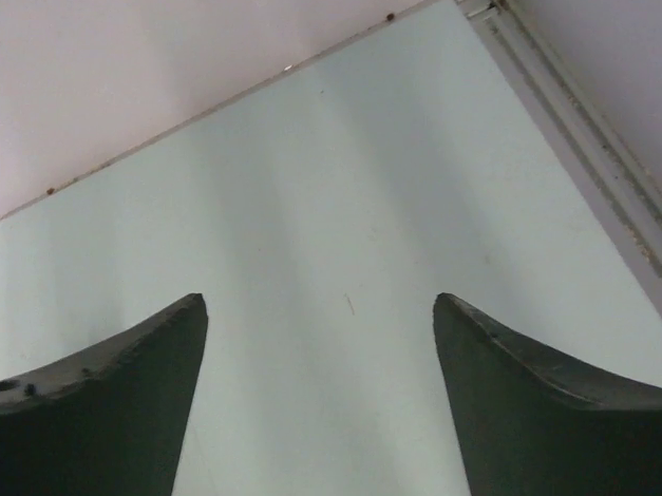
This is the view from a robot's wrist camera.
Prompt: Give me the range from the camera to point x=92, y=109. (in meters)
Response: 0.555 m.

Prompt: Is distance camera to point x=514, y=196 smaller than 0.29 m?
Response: No.

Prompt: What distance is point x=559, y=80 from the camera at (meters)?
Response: 0.485 m.

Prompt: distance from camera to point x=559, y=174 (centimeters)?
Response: 44.6 cm.

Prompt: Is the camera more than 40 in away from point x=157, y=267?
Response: No.

